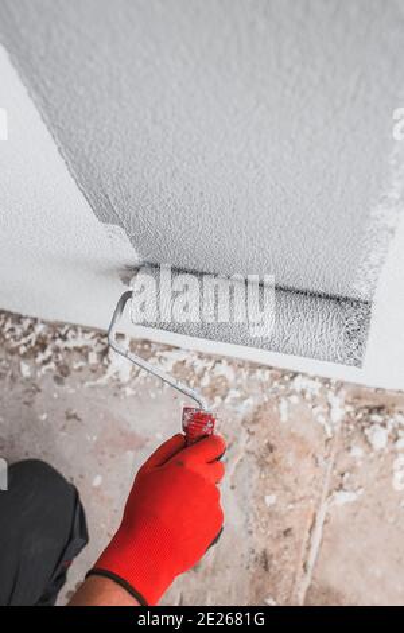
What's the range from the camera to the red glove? The camera is 82.4 cm from the red glove.
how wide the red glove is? Close to 9.6 cm.
